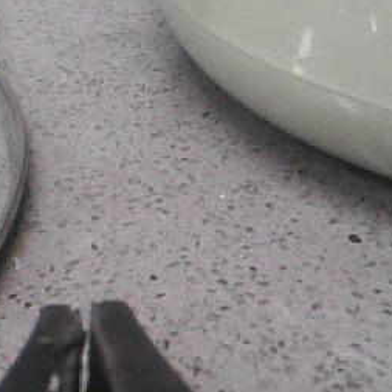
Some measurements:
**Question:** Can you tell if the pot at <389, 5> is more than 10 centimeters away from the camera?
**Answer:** yes

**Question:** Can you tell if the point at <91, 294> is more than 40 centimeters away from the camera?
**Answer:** no

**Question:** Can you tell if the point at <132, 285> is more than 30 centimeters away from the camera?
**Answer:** no

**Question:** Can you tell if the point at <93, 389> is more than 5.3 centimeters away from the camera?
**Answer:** yes

